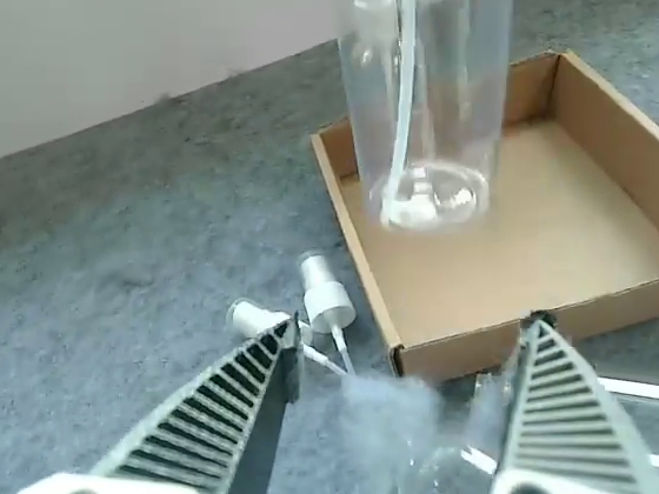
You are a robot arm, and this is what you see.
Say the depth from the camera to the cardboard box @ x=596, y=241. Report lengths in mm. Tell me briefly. Its depth is about 266 millimeters.
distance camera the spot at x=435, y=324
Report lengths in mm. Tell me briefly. Maybe 254 millimeters.
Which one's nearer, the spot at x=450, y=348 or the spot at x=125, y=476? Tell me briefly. The spot at x=125, y=476 is nearer the lens.
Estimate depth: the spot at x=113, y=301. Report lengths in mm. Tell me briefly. Its depth is about 307 millimeters.
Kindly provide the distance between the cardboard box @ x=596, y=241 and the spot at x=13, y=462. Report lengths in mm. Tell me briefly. roughly 304 millimeters
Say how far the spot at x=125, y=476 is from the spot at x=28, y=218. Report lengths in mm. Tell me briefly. The distance is about 347 millimeters.
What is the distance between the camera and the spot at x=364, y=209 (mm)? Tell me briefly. 310 millimeters.
